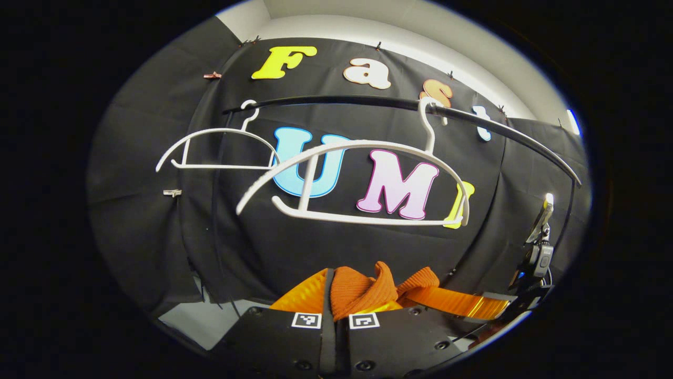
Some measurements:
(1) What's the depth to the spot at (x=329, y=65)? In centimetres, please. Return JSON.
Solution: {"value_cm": 60.4}
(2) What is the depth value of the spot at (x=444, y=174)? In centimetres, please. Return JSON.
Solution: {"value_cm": 68.7}
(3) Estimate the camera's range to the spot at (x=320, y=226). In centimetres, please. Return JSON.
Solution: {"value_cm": 69.5}
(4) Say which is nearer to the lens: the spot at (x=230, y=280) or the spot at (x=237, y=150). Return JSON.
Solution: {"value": "spot at (x=237, y=150)"}
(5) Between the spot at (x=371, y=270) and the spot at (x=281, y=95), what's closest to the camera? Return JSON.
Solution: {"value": "spot at (x=281, y=95)"}
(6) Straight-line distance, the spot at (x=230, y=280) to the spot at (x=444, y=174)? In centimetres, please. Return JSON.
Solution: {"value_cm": 140.1}
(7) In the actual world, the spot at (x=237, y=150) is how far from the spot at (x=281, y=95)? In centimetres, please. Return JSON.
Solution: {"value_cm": 35.1}
